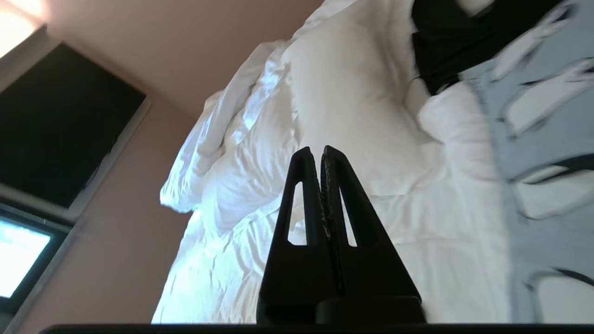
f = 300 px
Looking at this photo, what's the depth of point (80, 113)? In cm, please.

approx. 236.2 cm

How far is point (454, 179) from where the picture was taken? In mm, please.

approx. 622 mm

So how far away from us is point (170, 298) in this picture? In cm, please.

approx. 140.5 cm

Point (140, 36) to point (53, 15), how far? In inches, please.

approx. 26.1 in

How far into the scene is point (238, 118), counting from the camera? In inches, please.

approx. 65.0 in

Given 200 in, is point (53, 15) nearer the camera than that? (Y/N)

Y

